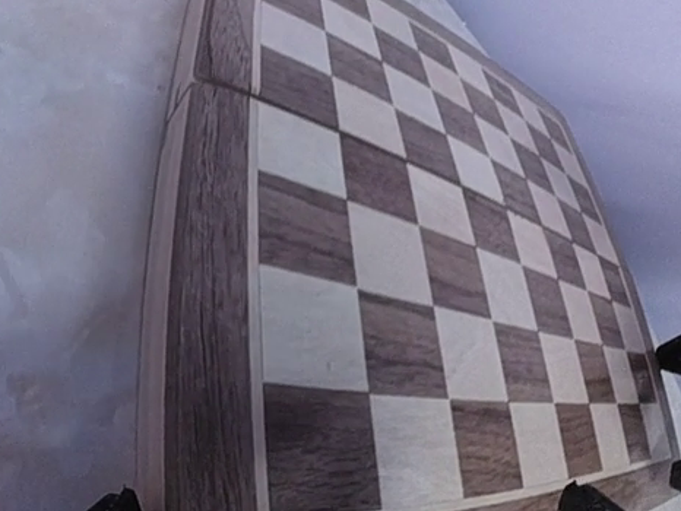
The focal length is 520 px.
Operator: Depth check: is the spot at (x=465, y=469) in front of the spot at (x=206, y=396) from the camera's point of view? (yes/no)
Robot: no
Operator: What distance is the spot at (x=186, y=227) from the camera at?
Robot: 122 mm
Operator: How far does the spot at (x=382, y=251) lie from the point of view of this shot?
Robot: 161 mm
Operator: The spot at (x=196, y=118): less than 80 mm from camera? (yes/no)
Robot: no
